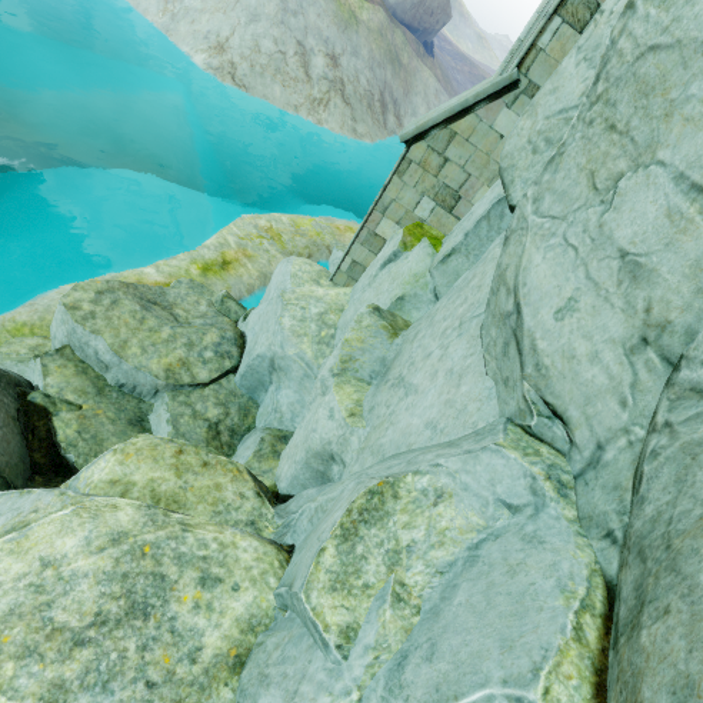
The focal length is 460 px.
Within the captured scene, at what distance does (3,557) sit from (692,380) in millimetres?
3873

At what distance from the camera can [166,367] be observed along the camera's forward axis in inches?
332

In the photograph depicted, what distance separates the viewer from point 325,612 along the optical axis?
2447mm

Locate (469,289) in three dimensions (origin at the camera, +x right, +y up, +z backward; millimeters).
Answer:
(1204, 611, -4780)

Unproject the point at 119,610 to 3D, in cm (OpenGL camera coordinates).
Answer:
(-152, -170, -282)

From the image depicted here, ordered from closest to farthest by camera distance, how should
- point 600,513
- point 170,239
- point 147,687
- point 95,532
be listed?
point 600,513 → point 147,687 → point 95,532 → point 170,239

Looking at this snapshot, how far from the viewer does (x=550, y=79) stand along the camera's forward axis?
4.29 meters

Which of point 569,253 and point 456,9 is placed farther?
point 456,9

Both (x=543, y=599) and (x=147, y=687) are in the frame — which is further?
(x=147, y=687)

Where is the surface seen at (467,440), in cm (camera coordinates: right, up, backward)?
(82, -65, -320)

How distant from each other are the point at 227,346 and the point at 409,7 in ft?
133

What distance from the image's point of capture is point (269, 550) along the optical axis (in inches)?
134

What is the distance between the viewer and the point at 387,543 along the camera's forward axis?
272 cm

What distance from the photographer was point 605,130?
2792mm

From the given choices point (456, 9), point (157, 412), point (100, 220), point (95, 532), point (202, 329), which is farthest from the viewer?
point (456, 9)

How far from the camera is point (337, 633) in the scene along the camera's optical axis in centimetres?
239

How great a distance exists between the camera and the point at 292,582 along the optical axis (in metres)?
2.88

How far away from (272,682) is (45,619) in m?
1.43

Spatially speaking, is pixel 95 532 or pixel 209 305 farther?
pixel 209 305

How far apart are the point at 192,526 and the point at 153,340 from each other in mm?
6027

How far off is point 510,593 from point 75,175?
2349 cm

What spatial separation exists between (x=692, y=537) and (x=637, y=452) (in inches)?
48.3

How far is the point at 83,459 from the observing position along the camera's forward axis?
715 centimetres
